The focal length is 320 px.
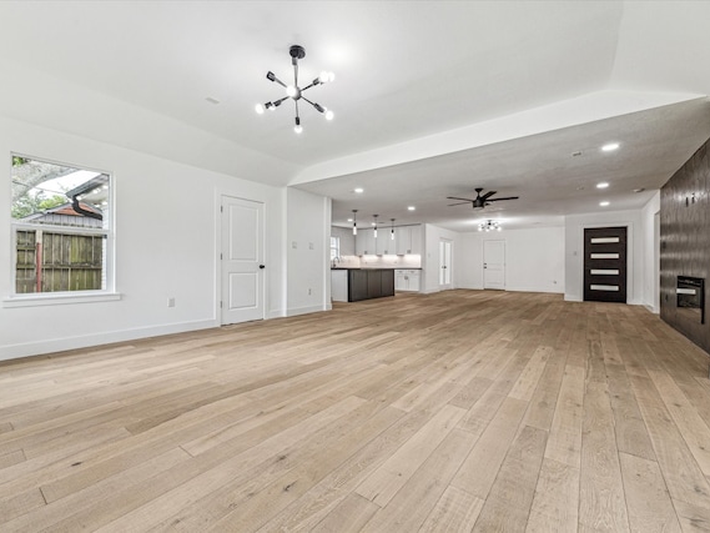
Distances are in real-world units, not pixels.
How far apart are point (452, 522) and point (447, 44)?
9.85 ft

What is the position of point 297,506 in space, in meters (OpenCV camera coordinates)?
(-0.23, 0.96, 1.27)

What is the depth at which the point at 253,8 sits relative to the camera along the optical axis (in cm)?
213

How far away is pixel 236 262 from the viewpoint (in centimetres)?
537

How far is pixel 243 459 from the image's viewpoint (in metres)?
1.57

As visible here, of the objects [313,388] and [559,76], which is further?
[559,76]

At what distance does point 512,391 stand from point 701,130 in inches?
144

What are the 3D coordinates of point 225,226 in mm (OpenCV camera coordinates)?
(-2158, -660, 5199)

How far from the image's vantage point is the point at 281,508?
4.10 ft

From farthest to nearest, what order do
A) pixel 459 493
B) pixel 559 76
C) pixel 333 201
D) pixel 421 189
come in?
pixel 333 201 → pixel 421 189 → pixel 559 76 → pixel 459 493

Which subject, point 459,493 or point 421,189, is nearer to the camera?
point 459,493

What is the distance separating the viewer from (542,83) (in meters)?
3.04

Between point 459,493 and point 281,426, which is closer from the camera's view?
point 459,493

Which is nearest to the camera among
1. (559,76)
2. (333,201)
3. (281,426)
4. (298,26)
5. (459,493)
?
(459,493)

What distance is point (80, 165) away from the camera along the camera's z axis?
3.67m

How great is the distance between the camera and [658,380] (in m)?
2.77

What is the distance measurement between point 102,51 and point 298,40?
5.32ft

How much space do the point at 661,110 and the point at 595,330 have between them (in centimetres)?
316

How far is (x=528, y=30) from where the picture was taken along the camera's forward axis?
7.76 ft

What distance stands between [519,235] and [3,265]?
1331cm

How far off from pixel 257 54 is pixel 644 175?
610 centimetres

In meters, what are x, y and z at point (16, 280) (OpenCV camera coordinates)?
(-3.63, 0.15, 3.31)

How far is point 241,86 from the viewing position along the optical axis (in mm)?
3073
